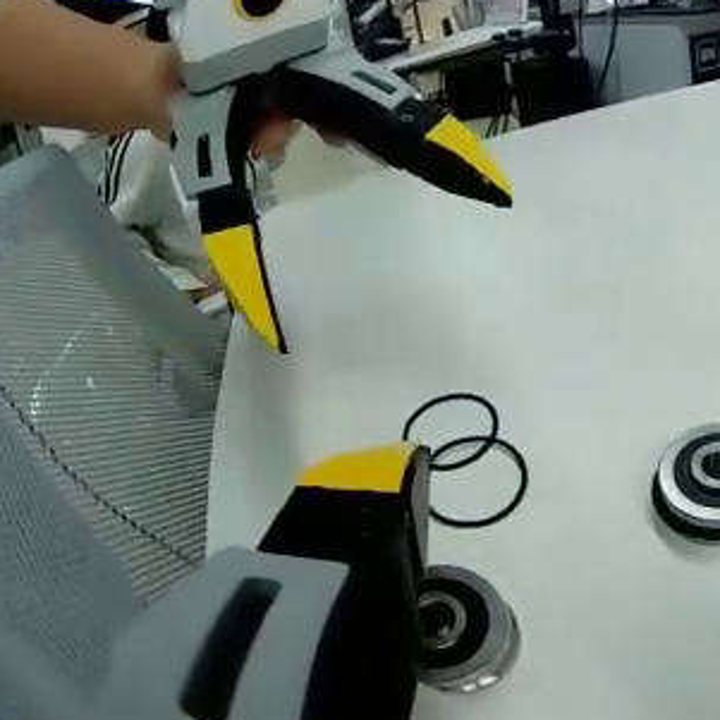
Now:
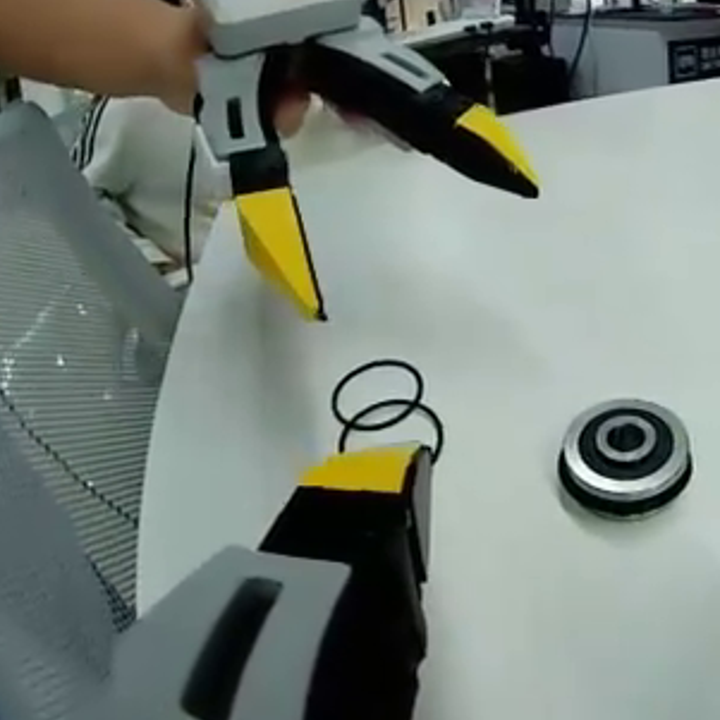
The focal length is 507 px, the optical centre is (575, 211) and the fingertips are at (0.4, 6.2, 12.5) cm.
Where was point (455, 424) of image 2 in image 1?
[529, 457]
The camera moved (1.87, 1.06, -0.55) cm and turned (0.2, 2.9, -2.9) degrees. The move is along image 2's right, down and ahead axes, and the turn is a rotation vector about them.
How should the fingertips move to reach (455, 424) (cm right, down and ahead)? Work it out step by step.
Same point in image 1: (529, 457)
Lens distortion: too large to triangulate
Depth ≈ 18.4 cm
Right of the camera ≈ -4.7 cm
Down from the camera ≈ 8.5 cm
Offset = (right, down, depth) - fingertips = (-4.7, 8.5, 18.4) - (0.4, 6.2, 12.5) = (-5.1, 2.3, 5.9) cm
If I closed now, would that point be between the fingertips? no
